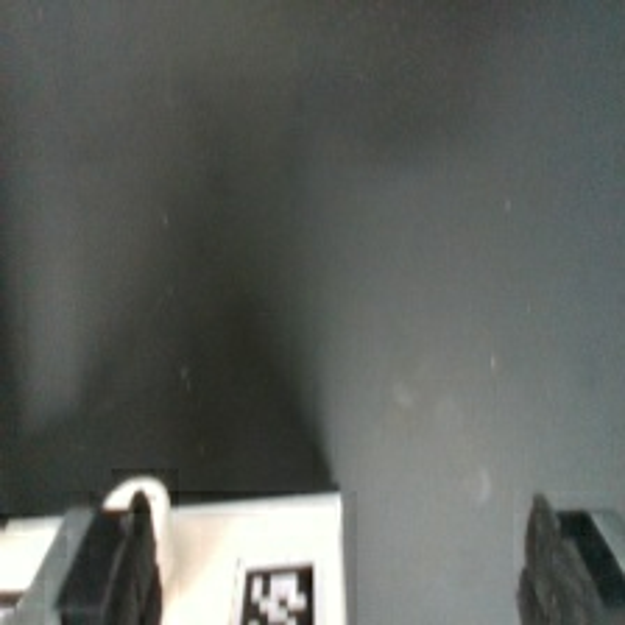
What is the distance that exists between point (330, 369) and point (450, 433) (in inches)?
1.63

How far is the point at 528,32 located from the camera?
122mm

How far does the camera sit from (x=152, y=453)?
0.144m

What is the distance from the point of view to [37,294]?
13.4 centimetres

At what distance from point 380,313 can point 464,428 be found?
0.036m

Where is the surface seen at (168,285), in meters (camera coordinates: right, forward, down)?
(-0.045, 0.134, -0.004)

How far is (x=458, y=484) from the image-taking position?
0.484 feet

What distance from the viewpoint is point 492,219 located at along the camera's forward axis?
131mm

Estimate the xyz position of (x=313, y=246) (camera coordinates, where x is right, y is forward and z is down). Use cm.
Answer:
(-0.1, 13.2, -1.0)

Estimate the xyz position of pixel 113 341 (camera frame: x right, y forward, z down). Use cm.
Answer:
(-6.3, 13.7, 0.6)

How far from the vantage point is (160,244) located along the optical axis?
132 mm

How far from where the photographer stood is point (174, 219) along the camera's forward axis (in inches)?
5.13

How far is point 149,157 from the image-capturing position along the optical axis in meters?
0.127

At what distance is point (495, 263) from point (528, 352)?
21 mm

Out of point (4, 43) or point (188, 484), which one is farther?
point (188, 484)

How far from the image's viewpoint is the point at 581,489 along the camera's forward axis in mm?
148

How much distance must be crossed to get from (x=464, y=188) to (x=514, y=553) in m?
0.076

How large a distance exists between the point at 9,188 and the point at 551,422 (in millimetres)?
171

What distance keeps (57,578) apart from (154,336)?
71 mm
